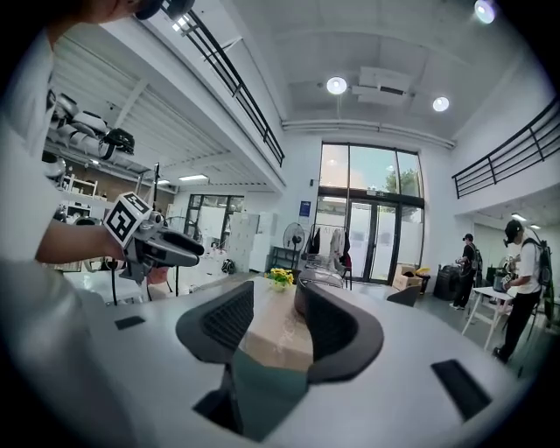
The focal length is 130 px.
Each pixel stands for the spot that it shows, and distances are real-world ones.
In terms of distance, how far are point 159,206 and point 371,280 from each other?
8851 mm

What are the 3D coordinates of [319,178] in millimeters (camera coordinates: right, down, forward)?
(1208, -1276, 3932)

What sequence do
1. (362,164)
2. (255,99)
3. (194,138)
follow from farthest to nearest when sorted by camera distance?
(362,164)
(255,99)
(194,138)

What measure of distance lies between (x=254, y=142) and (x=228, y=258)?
130.64 inches

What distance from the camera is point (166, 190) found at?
4.942 meters

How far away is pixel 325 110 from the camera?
3.798m

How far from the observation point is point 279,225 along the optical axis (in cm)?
397.7

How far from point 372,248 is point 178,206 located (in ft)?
26.512

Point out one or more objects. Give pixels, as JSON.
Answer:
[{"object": "rice cooker", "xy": [320, 281]}]

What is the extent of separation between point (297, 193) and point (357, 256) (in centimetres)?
261.5

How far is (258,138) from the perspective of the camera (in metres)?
2.283

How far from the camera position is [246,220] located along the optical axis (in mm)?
3900

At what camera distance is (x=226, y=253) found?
4127mm

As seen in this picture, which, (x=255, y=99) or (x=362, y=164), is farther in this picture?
(x=362, y=164)

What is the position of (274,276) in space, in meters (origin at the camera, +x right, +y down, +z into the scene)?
(-0.050, 0.428, 0.944)

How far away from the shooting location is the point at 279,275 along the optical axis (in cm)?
94.2

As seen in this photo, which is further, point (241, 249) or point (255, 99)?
point (241, 249)

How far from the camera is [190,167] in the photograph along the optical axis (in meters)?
2.873
